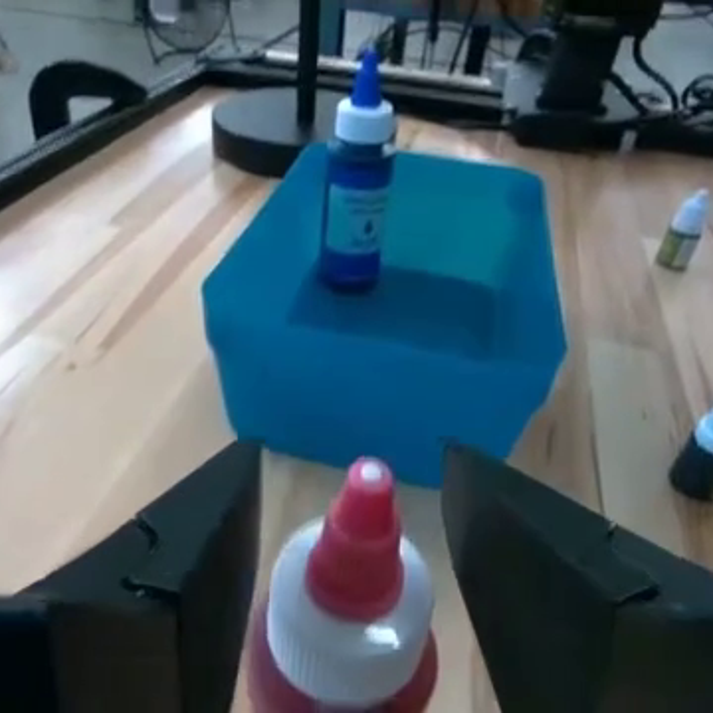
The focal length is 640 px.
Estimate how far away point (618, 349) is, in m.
0.328
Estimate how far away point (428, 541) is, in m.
0.226
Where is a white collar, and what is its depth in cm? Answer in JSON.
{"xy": [337, 644], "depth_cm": 9.8}
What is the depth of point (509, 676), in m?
0.082
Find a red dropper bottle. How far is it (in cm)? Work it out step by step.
Location: (349, 607)
Edges: (270, 585), (430, 585)
Size in the image = 430 − 270 = 160 px
Actual size ≈ 2.6 cm
Depth = focal length × actual size ÷ size in the image = 640 × 2.6 ÷ 160 = 10.4 cm
